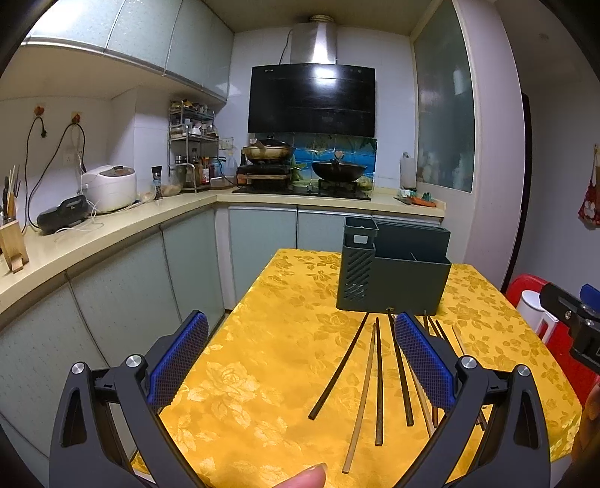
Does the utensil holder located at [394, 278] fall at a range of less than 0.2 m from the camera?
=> No
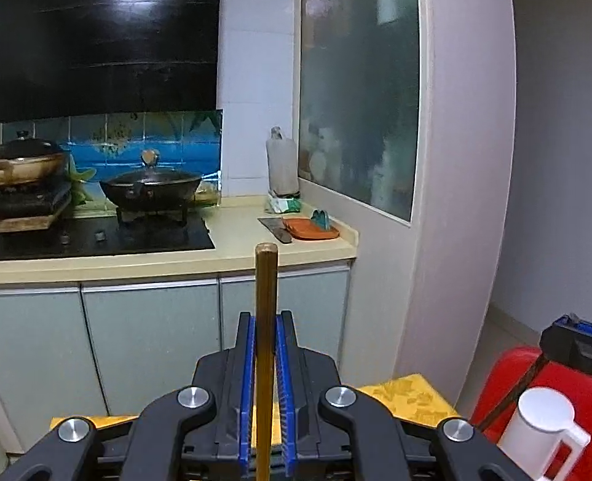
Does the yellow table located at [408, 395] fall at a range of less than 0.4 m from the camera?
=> No
